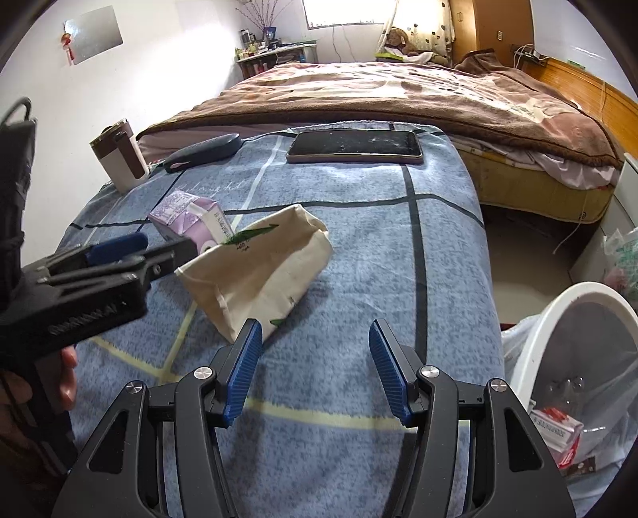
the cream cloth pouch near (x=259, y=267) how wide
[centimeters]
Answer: roughly 5.3 centimeters
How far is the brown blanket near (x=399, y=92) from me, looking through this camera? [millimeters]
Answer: roughly 664 millimeters
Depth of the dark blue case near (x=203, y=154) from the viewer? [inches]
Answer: roughly 12.5 inches
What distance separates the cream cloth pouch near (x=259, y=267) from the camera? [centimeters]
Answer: roughly 14.4 centimeters
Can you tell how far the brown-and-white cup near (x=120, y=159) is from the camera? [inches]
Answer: roughly 11.5 inches
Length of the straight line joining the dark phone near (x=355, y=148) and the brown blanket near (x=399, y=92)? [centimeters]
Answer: roughly 67.0 centimeters
